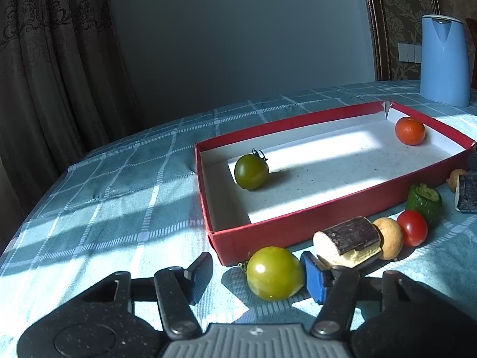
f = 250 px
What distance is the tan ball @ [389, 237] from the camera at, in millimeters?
approximately 142 millimeters
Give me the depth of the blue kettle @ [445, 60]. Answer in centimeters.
approximately 38 centimeters
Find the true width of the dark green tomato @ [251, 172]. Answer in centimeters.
approximately 4 centimeters
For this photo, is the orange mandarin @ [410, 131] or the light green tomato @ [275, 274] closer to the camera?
the light green tomato
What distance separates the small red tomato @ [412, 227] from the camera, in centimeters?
approximately 15 centimeters
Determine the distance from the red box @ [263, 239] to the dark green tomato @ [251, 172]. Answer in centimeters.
approximately 9 centimeters
